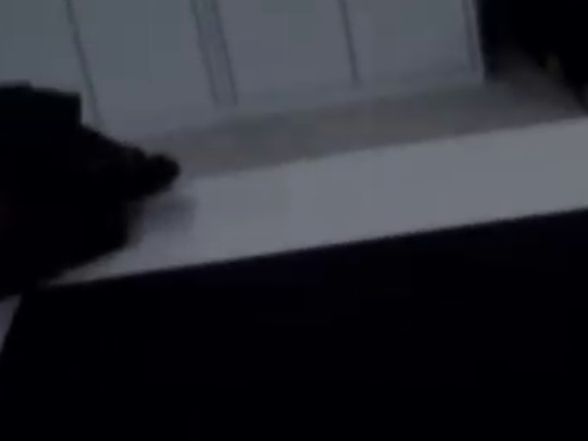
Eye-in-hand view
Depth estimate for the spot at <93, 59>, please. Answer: 363.2 cm
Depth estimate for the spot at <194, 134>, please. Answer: 364.0 cm
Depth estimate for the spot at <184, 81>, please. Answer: 369.2 cm
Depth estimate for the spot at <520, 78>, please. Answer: 372.4 cm
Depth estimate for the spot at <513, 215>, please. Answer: 86.7 cm
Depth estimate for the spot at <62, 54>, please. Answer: 361.4 cm
